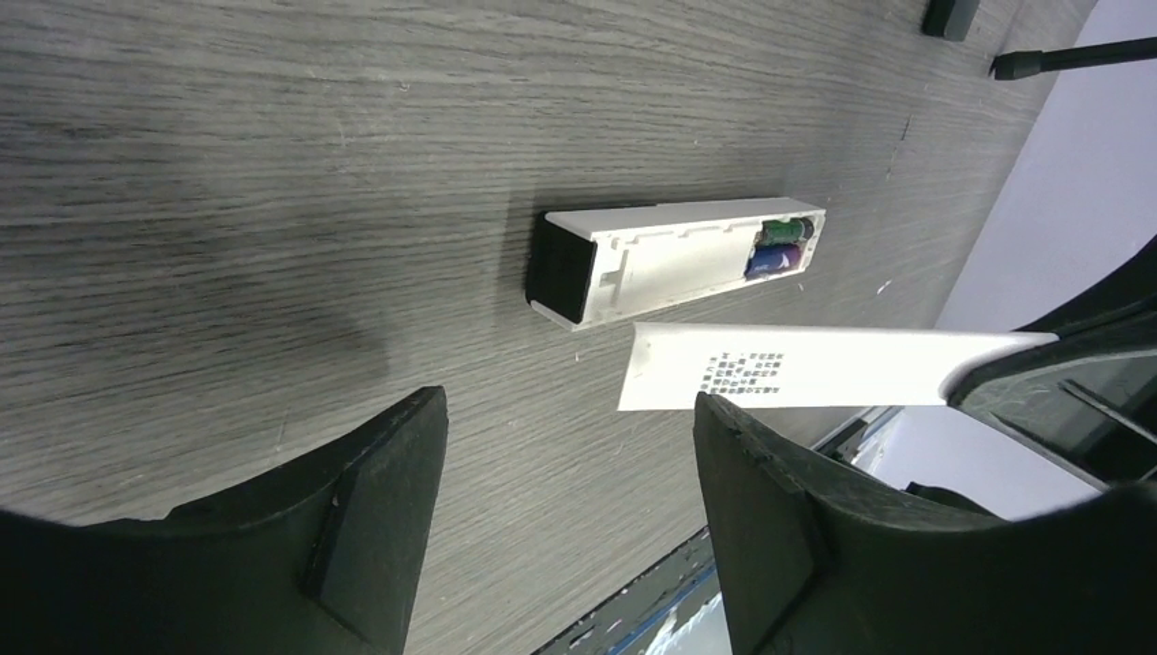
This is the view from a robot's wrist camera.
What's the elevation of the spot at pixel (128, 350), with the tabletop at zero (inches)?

~0.0 inches

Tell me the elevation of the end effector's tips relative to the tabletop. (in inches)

~1.5 inches

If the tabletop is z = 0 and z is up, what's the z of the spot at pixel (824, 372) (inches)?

~2.8 inches

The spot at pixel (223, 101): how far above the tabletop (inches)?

~0.0 inches

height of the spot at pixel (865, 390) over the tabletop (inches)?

~3.2 inches

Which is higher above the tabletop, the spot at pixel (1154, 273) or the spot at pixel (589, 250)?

the spot at pixel (1154, 273)

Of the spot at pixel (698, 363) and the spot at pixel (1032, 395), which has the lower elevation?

the spot at pixel (698, 363)

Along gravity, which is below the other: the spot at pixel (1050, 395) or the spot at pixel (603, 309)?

the spot at pixel (603, 309)

